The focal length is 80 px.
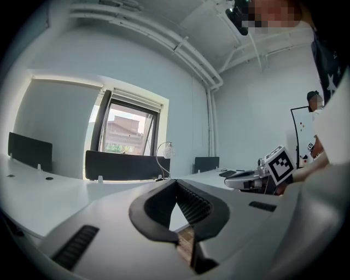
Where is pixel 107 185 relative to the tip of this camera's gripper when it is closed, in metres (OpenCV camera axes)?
(-0.518, 0.290, 0.358)

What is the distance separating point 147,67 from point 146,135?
957 millimetres

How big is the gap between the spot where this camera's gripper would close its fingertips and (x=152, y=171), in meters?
0.735

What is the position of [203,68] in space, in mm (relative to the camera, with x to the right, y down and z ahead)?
(593, -1550, 1394)

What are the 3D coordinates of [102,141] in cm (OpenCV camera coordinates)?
(-83.9, 1.5, 76.8)

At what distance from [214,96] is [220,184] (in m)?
2.095

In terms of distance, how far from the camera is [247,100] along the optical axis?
52.83 inches

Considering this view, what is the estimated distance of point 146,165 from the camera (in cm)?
72.9

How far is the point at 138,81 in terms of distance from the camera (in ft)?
2.630

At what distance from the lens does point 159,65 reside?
3.315ft

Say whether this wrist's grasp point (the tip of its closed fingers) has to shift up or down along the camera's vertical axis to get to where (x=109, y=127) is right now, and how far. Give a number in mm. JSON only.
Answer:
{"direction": "up", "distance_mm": 202}

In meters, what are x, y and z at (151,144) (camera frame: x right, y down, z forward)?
(-0.343, 0.065, 1.135)

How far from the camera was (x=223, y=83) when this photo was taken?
1.756m

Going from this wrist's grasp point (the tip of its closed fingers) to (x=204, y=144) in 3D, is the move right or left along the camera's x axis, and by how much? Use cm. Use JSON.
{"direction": "right", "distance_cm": 55.1}

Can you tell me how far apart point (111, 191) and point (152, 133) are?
0.883 m

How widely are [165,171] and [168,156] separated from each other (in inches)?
8.91

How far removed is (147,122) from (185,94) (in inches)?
31.52

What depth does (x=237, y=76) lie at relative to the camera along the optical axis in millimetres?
1472

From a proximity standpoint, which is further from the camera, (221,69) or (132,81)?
(221,69)

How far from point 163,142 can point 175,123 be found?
1.011 ft

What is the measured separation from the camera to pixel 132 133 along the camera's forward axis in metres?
1.010

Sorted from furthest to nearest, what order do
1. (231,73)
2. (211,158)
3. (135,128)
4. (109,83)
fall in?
1. (231,73)
2. (211,158)
3. (135,128)
4. (109,83)

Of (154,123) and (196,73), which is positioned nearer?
(154,123)

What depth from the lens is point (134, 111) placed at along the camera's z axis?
104.9 cm

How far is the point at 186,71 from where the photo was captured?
4.705ft

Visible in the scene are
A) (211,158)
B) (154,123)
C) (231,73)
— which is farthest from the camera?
(231,73)

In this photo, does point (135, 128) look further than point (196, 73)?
No
